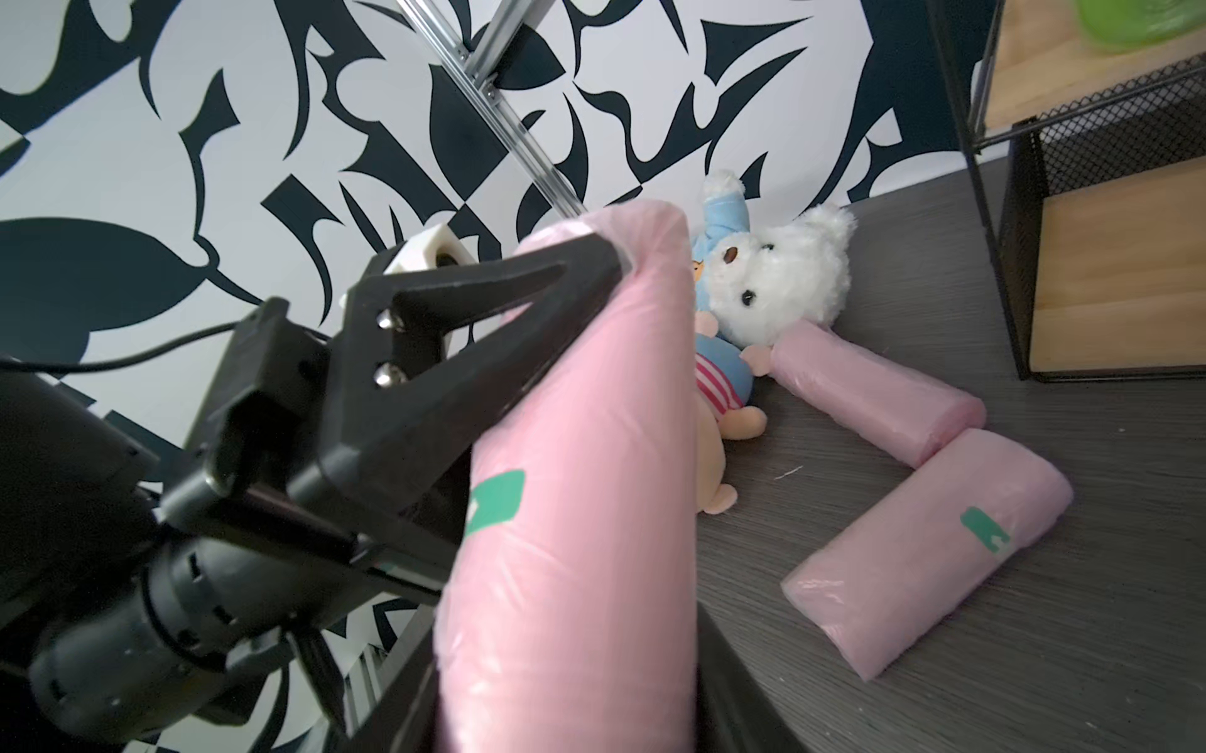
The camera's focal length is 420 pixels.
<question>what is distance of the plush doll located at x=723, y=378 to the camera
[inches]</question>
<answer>14.5 inches</answer>
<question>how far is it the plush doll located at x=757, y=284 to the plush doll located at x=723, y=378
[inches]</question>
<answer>3.2 inches</answer>
